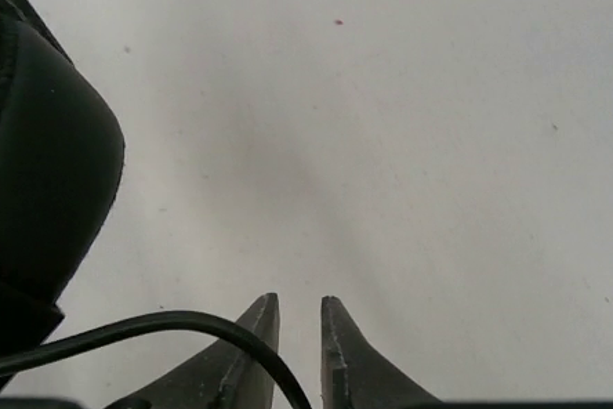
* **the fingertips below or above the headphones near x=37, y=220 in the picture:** Below
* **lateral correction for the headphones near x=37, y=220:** Left
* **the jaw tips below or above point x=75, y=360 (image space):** Above
